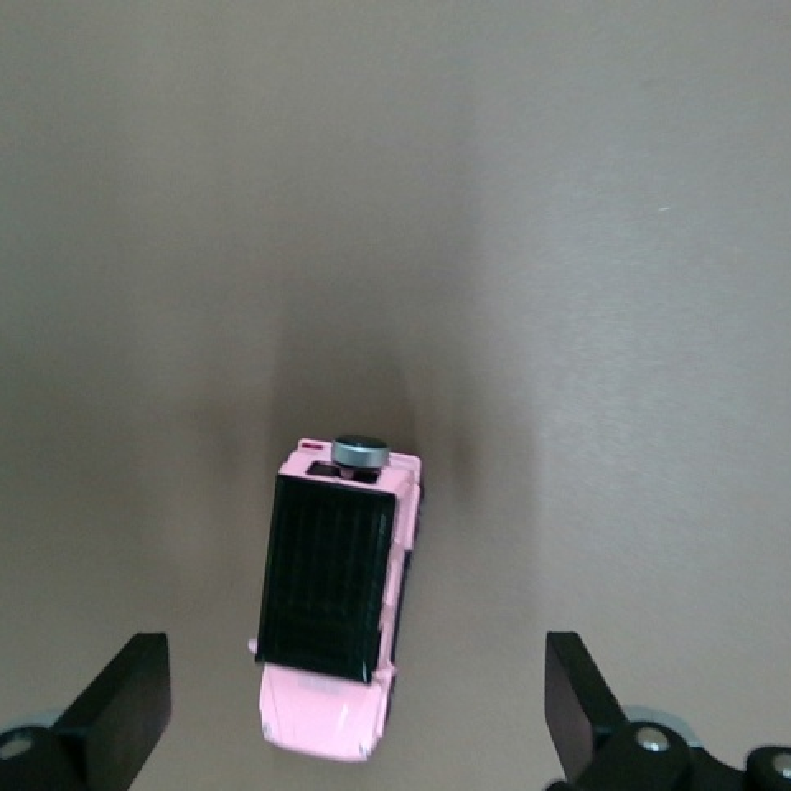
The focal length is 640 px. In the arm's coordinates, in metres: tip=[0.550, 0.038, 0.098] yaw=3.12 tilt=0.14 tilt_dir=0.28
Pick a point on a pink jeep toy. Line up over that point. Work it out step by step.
Pink jeep toy: at (348, 493)
Spot straight below the gripper: (392, 560)
Gap right in the image ≈ -0.016 m
Gap up in the image ≈ 0.024 m
Image right, in the arm's axes = (cos(yaw), sin(yaw)) = (cos(3.12), sin(3.12)) = (-1.000, 0.022)
Image up, in the arm's axes = (-sin(yaw), cos(yaw)) = (-0.022, -1.000)
Move = gap right × image right + gap up × image up = -0.016 × (-1.000, 0.022) + 0.024 × (-0.022, -1.000) = (0.015, -0.024) m
Target = tip + move = (0.550, 0.038) + (0.015, -0.024) = (0.565, 0.014) m
Distance to move = √(0.015² + (-0.024)²) = 0.028 m
Lined up to begin with (within 0.02 m)? 0.028 ≥ 0.02, so no
